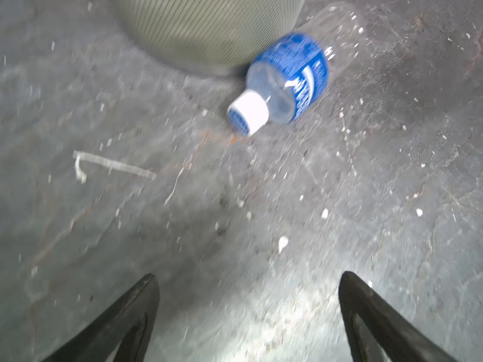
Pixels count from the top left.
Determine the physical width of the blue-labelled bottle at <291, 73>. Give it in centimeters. 5.9cm.
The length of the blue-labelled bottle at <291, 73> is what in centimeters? 16.0cm.
